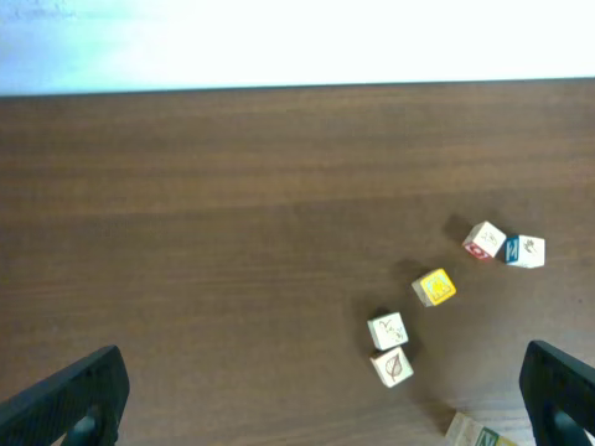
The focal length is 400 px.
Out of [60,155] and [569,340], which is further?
[60,155]

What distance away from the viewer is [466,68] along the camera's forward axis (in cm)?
50.1

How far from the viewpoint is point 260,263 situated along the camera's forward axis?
452 millimetres

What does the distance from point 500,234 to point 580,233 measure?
127mm

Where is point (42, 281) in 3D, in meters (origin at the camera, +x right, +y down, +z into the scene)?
(-0.268, 0.062, 0.444)

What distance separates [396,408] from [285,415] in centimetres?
11.6

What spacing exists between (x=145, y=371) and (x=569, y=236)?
0.509 m

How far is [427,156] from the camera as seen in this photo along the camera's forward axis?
1.599 ft

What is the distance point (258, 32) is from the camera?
0.425 meters

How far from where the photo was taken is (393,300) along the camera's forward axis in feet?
1.458

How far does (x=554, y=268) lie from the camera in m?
0.456

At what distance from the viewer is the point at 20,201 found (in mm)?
465

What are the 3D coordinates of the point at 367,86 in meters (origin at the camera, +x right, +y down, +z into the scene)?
(0.090, -0.175, 0.510)

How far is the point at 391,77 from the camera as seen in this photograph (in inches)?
20.04

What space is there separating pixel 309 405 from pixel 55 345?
10.55 inches

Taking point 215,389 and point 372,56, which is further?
point 372,56

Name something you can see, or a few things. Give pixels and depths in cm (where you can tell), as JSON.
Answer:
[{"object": "red-marked cube", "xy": [484, 239], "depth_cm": 43.2}, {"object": "yellow-faced block", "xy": [434, 288], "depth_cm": 41.8}, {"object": "green-lettered block", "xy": [475, 432]}, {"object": "blue-edged block", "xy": [526, 252], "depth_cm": 42.9}]

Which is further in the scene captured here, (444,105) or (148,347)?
(444,105)
